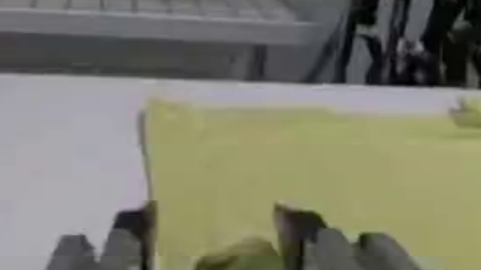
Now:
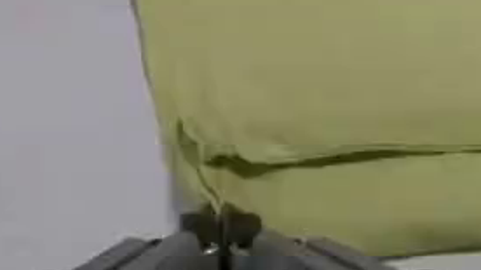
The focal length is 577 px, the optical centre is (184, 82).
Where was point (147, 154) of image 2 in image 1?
out of view
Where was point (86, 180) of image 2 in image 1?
out of view
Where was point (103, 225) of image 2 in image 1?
out of view
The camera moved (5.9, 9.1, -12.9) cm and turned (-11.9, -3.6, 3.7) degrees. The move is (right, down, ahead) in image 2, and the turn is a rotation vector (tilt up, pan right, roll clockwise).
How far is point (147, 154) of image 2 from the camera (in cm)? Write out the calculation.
In image 1: out of view, so can't triangulate
Estimated depth ≈ 27.3 cm
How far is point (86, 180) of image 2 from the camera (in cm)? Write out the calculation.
In image 1: out of view, so can't triangulate
Estimated depth ≈ 25.7 cm
